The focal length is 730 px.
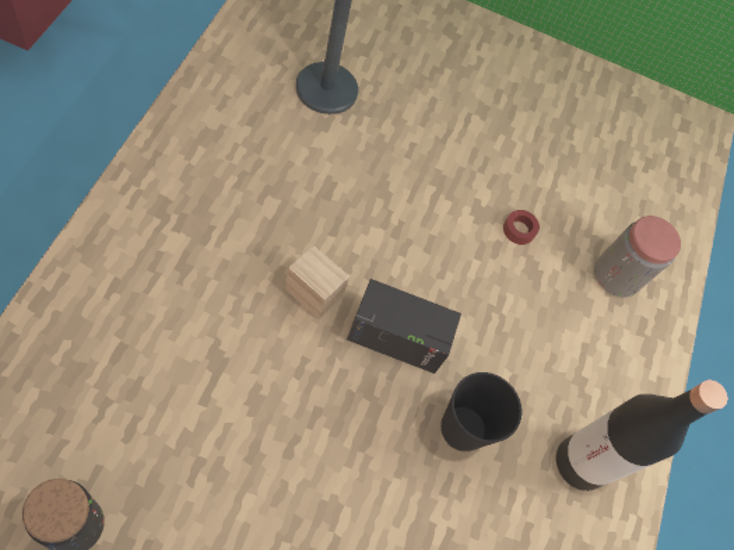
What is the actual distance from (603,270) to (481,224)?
0.195 meters

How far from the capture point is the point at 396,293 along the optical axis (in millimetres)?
984

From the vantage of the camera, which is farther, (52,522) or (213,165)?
(213,165)

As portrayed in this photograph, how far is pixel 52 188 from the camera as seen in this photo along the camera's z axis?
1823 millimetres

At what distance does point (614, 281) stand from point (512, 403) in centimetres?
29.8

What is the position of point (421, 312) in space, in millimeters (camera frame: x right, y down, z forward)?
(73, 50, 977)

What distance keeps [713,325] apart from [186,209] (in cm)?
152.4

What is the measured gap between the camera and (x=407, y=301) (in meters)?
0.981

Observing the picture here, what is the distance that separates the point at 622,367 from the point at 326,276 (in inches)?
18.08

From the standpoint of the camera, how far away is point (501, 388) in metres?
0.934

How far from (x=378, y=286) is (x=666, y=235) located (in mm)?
420

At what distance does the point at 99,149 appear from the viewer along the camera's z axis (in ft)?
6.228

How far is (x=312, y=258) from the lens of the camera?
996mm

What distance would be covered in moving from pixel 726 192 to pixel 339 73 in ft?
4.909

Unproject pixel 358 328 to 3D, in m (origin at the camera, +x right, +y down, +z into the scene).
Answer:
(-0.011, 0.071, 0.975)

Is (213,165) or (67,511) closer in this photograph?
(67,511)

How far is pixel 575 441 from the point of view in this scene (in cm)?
94.6

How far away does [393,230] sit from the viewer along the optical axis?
111.6 centimetres

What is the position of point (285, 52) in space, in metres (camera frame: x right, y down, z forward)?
(-0.136, -0.372, 1.239)

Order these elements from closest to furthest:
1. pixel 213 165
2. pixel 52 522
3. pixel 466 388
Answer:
pixel 52 522 → pixel 466 388 → pixel 213 165

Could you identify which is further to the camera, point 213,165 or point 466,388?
point 213,165

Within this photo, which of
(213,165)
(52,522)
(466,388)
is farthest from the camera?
(213,165)

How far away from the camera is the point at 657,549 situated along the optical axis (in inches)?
65.98
